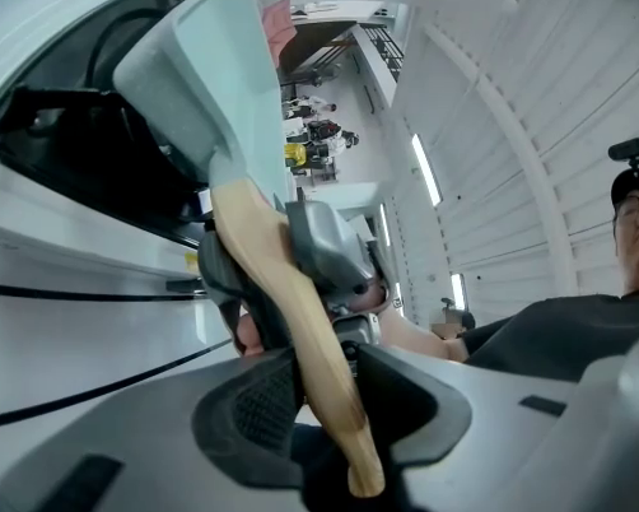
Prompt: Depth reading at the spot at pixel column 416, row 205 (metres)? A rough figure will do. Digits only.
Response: 3.8

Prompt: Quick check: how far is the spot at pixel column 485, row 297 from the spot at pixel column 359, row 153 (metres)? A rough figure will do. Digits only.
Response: 4.0

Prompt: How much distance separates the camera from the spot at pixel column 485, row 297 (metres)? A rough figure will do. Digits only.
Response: 2.0

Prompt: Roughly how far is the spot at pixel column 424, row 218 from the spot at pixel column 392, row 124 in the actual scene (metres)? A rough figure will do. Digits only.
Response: 2.4

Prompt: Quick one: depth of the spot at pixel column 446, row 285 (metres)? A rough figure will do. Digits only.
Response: 3.0

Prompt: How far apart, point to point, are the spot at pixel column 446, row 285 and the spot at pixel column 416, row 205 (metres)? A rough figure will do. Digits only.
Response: 1.8

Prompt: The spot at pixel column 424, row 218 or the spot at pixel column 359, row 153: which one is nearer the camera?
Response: spot at pixel column 424, row 218

